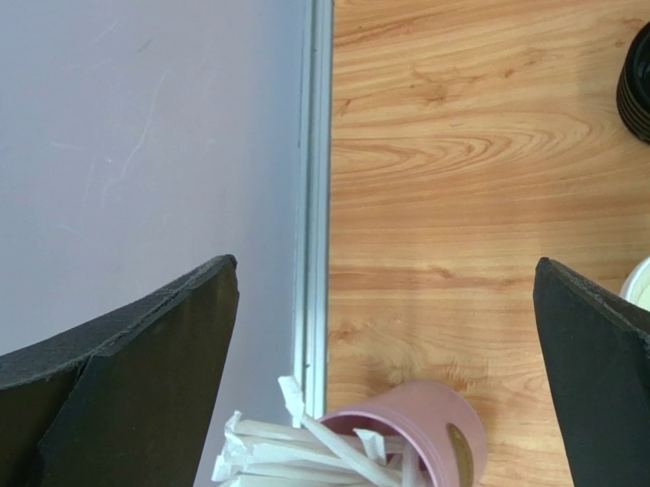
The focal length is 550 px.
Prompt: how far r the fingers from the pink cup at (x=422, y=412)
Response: 25.0 cm

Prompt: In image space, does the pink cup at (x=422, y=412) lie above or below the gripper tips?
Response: below

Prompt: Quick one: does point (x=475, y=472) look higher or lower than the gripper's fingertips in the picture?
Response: lower

